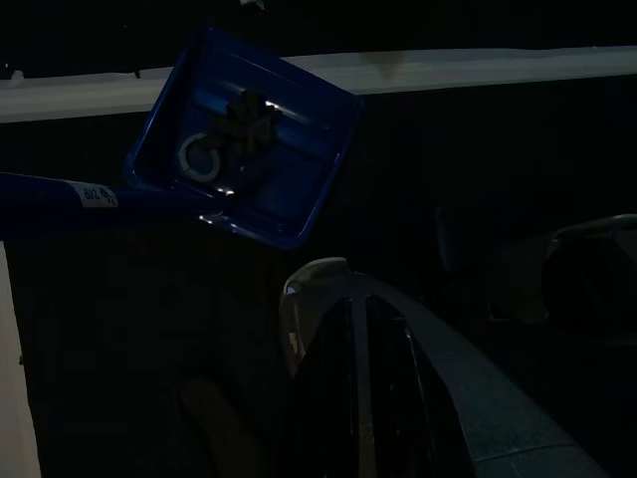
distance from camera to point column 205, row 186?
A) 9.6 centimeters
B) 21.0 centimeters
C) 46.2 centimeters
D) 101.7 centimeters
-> C)
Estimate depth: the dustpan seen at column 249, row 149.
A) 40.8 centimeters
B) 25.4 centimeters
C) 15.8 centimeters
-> A)
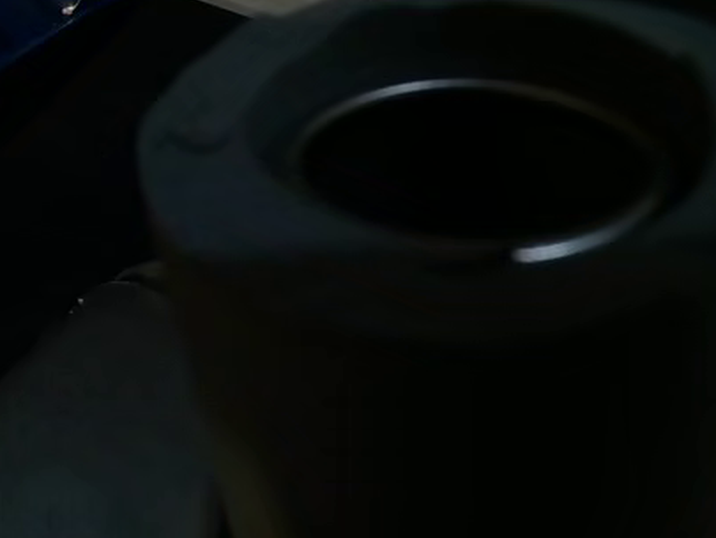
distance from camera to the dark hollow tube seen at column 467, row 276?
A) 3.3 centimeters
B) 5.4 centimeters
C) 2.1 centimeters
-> B)
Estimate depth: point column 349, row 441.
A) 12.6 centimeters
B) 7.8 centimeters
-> B)
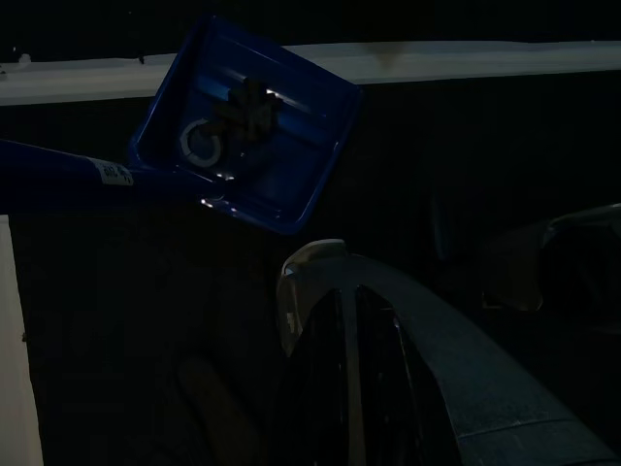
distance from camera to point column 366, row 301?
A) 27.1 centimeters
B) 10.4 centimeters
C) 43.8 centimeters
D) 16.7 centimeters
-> B)
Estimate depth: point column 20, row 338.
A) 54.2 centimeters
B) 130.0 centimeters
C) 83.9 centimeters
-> A)
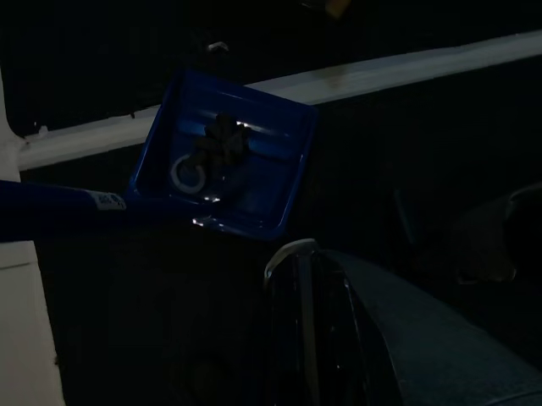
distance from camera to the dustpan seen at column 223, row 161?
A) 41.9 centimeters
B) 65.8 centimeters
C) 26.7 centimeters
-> A)
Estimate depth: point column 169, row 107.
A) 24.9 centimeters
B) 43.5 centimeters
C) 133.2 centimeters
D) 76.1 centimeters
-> B)
